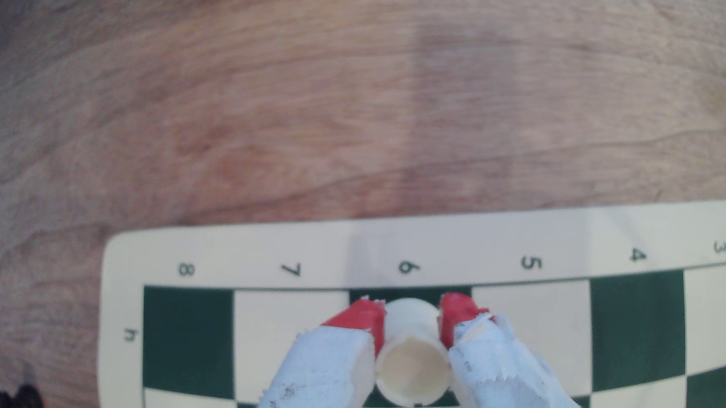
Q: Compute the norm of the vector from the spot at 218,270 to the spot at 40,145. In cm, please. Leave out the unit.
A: 12.3
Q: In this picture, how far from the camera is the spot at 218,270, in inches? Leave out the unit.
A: 6.3
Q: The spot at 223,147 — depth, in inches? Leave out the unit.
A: 6.8
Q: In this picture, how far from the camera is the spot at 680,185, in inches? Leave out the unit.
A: 5.8
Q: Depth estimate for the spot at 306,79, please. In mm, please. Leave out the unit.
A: 177
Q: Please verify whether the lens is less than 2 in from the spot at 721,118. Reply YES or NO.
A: NO.
